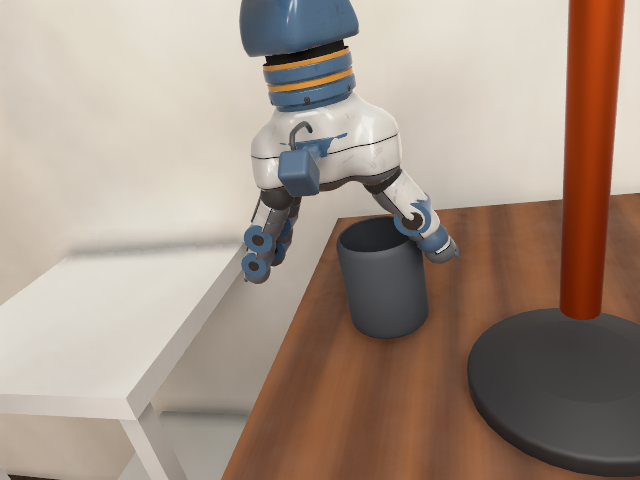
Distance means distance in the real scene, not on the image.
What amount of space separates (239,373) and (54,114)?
52.9cm

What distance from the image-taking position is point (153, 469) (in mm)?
527

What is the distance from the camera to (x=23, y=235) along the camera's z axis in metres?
0.838

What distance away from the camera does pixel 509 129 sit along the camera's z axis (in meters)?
0.567

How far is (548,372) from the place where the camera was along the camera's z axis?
0.291 meters

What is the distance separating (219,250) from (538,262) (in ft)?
1.499

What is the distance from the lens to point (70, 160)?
737 mm

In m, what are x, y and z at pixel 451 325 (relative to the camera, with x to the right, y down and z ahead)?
(0.107, 0.070, 0.386)

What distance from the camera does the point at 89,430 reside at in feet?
3.568

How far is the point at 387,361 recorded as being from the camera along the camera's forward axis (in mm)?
363

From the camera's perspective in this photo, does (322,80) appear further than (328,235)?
No

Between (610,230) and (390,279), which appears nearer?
(390,279)

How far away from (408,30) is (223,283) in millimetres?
401

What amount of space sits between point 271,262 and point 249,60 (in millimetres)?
331

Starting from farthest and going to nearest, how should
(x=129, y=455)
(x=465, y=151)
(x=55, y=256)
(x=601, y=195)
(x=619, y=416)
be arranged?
(x=129, y=455) → (x=55, y=256) → (x=465, y=151) → (x=619, y=416) → (x=601, y=195)

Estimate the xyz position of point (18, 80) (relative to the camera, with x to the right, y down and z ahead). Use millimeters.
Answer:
(-439, -232, 690)

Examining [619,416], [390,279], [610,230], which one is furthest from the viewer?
[610,230]

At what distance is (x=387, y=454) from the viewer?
0.954 ft

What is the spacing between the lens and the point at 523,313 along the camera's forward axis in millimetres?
361

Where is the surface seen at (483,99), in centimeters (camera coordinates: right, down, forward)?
(19.3, -16.6, 55.8)

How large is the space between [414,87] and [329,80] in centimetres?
30.7

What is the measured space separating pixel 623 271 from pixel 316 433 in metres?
0.294

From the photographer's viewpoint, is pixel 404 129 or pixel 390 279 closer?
pixel 390 279
